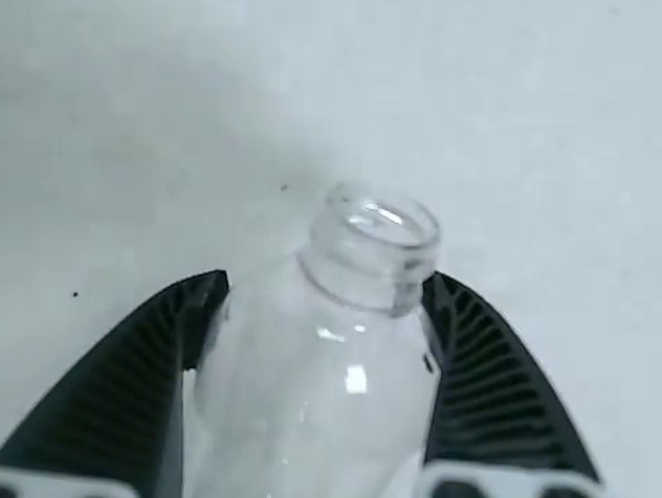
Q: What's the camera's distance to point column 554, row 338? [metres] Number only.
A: 0.172
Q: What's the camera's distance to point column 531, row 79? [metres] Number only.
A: 0.148
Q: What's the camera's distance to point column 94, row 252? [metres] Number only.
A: 0.145
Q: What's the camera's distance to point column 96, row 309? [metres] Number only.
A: 0.150
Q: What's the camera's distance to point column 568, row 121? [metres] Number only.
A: 0.153
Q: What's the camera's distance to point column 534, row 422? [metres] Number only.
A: 0.094
